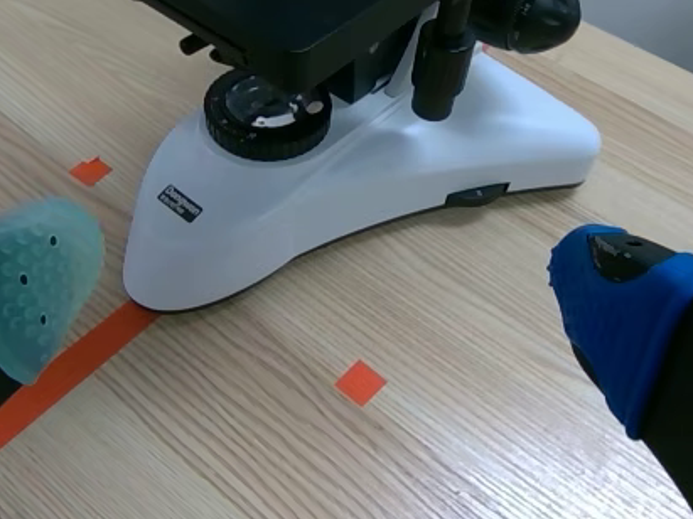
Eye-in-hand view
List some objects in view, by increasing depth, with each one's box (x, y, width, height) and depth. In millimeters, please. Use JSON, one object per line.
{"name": "orange tape square", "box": [336, 361, 50, 45], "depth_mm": 338}
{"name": "orange tape strip", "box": [69, 157, 42, 28], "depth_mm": 404}

